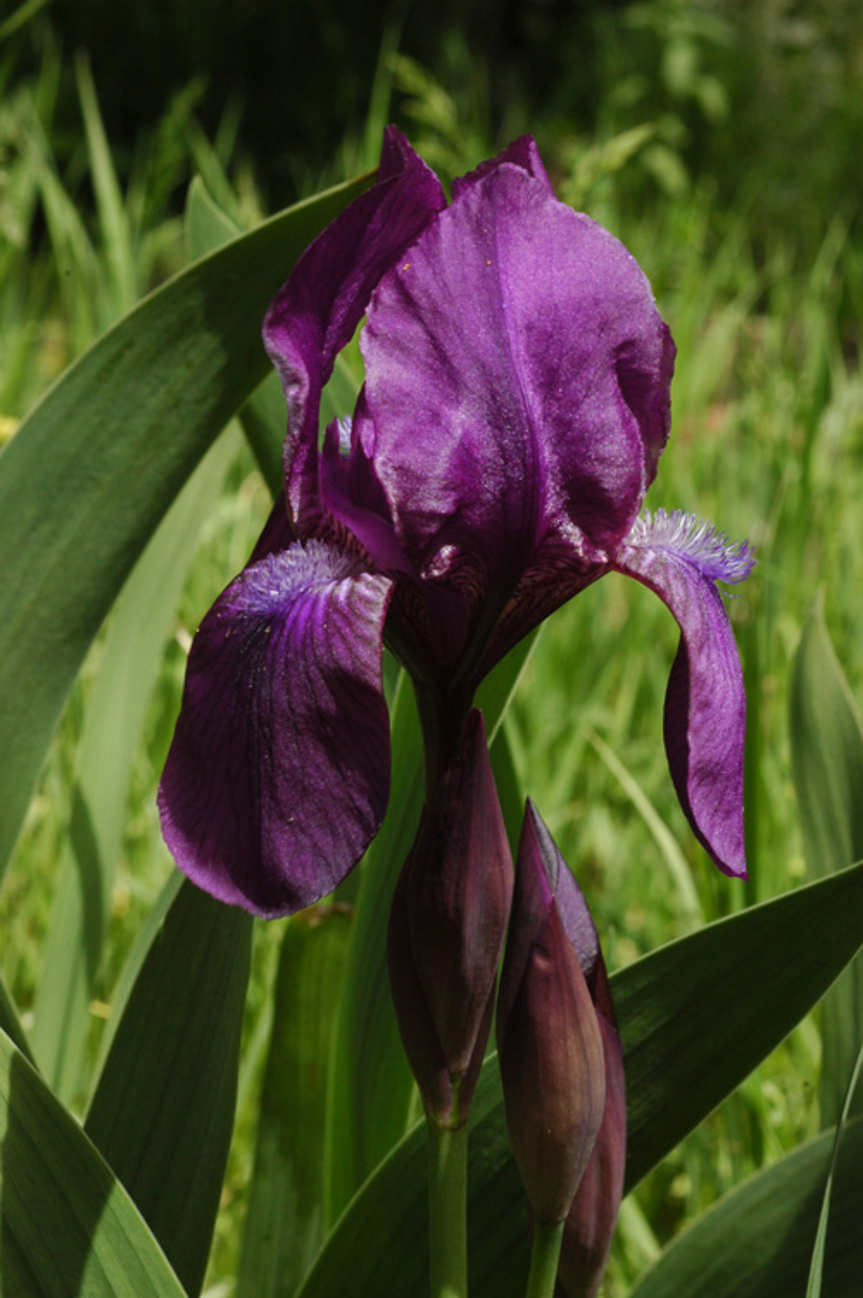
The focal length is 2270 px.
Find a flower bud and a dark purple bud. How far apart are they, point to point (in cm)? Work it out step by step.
Flower bud: at (549, 1026), depth: about 28.5 cm
Dark purple bud: at (451, 931), depth: about 28.4 cm
Gap across the image: about 1.7 cm
Depth gap = 28.5 - 28.4 = 0.1 cm
Total distance = sqrt(gap across the image^2 + depth gap^2) = sqrt(1.7^2 + 0.1^2) = 1.7 cm
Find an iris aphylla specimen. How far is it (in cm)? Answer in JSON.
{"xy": [442, 523], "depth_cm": 28.9}
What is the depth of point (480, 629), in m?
0.30
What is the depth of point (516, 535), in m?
0.29
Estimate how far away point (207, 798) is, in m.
0.27
